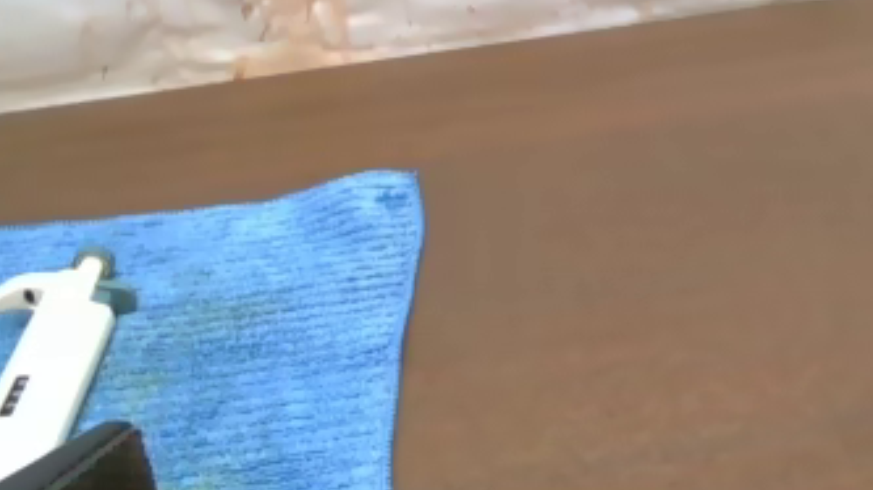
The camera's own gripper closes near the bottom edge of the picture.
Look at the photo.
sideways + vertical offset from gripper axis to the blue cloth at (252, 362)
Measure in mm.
128 to the left, then 161 down
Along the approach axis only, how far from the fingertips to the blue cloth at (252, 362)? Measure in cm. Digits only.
20.2
